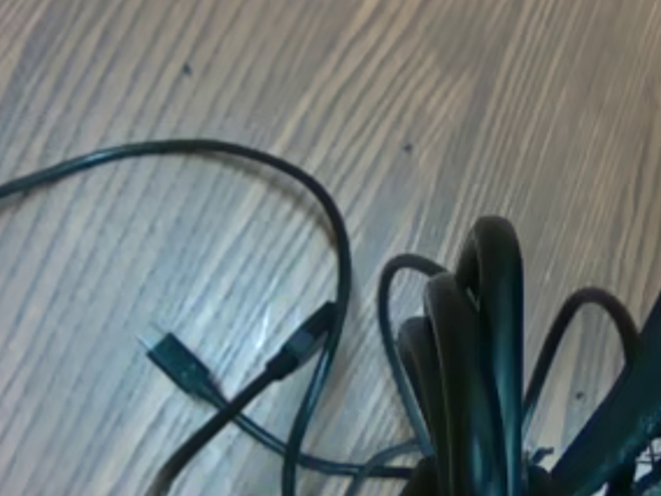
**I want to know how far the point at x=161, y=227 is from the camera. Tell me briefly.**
It's roughly 14 inches from the lens.

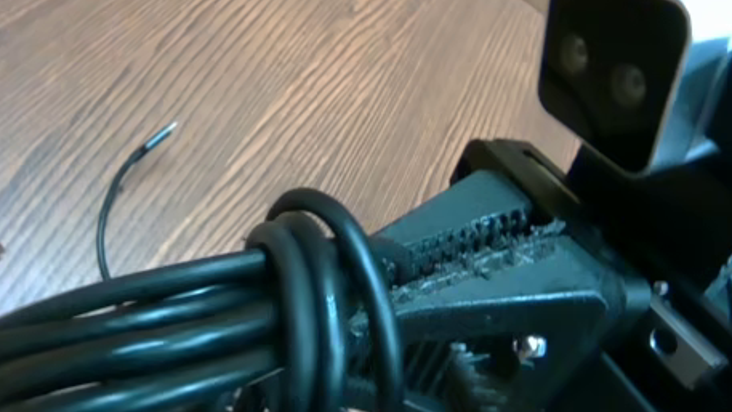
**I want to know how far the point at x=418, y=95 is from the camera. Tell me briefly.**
It's roughly 23 inches from the lens.

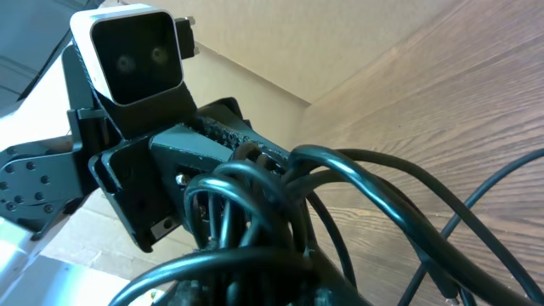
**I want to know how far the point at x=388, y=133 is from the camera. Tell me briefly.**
It's roughly 20 inches from the lens.

